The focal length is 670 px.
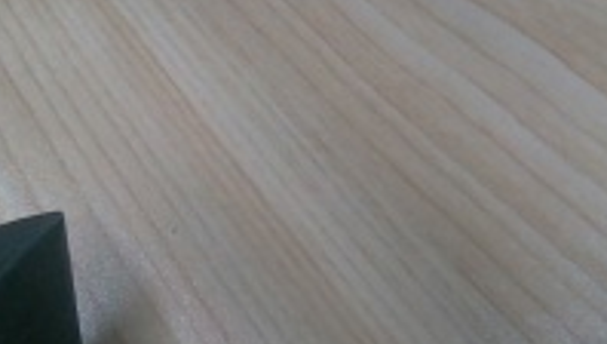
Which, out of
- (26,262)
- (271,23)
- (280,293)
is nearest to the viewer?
(26,262)

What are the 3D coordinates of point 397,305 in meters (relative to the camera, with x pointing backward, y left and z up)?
(-0.110, -0.016, -0.022)

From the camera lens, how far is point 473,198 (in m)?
0.119

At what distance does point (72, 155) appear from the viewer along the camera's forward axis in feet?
0.409

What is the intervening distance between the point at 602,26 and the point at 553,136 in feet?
0.102

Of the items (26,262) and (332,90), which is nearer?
(26,262)

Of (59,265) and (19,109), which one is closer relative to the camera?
(59,265)

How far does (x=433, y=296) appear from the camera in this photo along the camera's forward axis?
110 millimetres

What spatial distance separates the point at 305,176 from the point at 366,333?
0.031m

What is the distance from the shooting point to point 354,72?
0.435 feet

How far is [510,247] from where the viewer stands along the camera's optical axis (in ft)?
0.376

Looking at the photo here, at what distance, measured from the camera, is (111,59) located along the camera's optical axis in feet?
0.443

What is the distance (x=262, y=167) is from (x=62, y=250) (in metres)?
0.046

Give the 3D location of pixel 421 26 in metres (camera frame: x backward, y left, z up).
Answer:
(-0.138, -0.025, 0.030)

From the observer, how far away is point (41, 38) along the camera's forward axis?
13.8 cm

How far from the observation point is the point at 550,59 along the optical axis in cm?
13.4

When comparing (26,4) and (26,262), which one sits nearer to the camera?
(26,262)

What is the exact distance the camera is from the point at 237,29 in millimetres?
138

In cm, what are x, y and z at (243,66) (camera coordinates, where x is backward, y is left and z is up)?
(-13.4, 1.2, 2.1)

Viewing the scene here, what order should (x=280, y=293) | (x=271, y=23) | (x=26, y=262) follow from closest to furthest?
(x=26, y=262) → (x=280, y=293) → (x=271, y=23)

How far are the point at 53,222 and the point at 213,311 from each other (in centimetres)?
3.6

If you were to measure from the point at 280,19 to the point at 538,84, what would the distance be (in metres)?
0.054
